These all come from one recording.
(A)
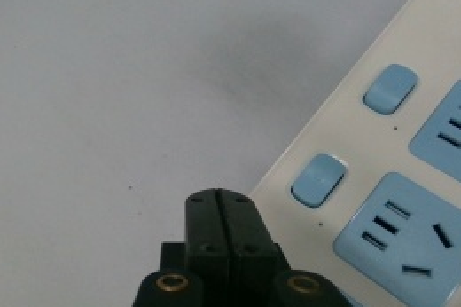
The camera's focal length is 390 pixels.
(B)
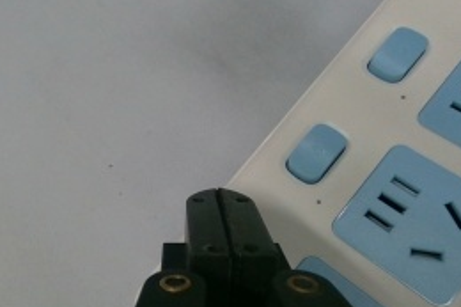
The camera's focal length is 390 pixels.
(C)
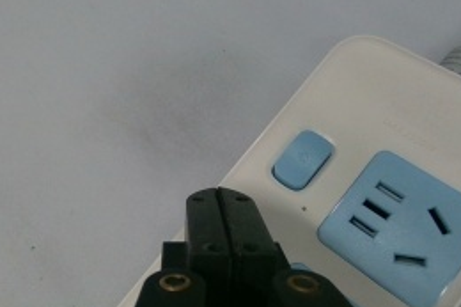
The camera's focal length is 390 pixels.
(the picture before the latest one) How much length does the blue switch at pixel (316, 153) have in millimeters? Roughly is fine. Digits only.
18
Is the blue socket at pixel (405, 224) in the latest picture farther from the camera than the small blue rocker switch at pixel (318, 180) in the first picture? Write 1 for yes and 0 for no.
0
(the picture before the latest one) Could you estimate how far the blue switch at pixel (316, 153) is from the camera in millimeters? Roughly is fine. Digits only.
115
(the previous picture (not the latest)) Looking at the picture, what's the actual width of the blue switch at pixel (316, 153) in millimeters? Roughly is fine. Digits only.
12
